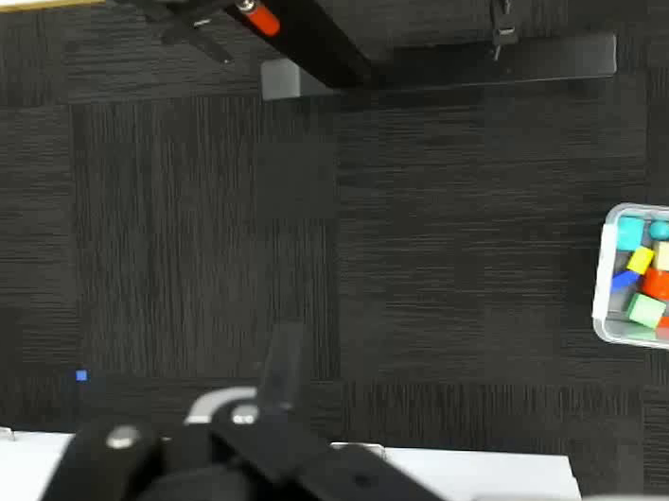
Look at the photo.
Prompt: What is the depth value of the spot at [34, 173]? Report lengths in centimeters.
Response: 158.2 cm or so.

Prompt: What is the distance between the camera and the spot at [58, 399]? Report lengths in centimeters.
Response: Its depth is about 160.7 cm.

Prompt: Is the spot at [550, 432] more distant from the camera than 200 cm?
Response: No.

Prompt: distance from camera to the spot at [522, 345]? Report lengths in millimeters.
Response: Approximately 1333 mm.

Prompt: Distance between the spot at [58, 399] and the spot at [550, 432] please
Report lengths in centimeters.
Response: Around 109.0 cm, point to point.

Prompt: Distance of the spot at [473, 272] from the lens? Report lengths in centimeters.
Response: Looks like 135.1 cm.

